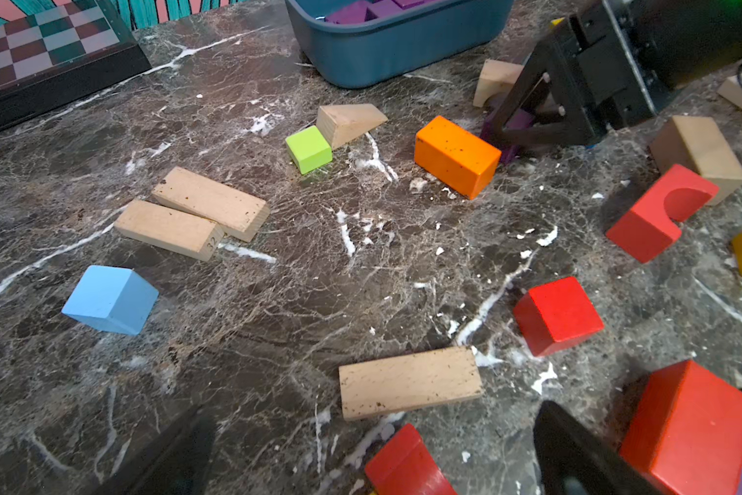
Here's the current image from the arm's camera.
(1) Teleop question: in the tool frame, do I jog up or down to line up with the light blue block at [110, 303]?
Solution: In the gripper's frame, pointing straight at the light blue block at [110, 303] requires the gripper to move down.
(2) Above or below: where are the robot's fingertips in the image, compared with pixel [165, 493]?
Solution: The robot's fingertips appear above pixel [165, 493] in the image.
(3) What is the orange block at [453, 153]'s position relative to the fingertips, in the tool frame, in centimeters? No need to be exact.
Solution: The move is 6 cm to the right, 3 cm up and 18 cm forward.
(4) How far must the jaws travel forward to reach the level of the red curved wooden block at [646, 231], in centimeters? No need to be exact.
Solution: Still 12 cm.
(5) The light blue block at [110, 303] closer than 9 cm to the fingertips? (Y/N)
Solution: N
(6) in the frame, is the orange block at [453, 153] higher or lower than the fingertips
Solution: The orange block at [453, 153] is higher in the frame.
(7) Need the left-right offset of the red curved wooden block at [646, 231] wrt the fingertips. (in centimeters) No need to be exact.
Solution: Probably 17 cm to the right.
